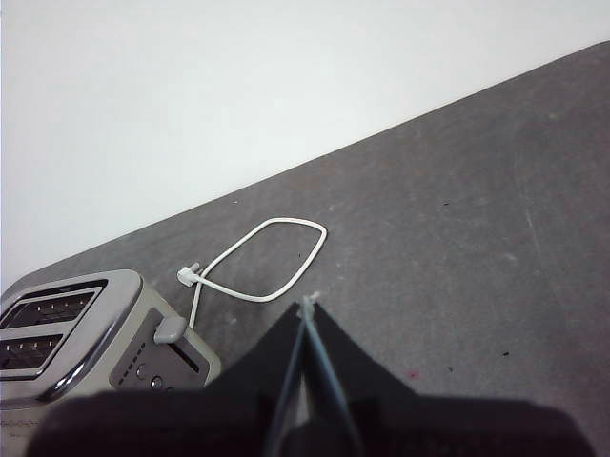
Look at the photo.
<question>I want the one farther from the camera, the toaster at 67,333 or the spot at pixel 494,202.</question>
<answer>The spot at pixel 494,202 is the farther one.</answer>
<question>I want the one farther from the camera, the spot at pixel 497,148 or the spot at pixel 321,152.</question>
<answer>The spot at pixel 321,152 is the farther one.</answer>
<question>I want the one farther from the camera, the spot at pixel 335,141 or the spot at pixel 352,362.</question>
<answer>The spot at pixel 335,141 is the farther one.</answer>
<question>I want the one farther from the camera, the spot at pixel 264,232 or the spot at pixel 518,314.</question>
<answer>The spot at pixel 264,232 is the farther one.</answer>
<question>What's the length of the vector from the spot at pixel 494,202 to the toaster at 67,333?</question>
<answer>That's roughly 0.496 m.</answer>
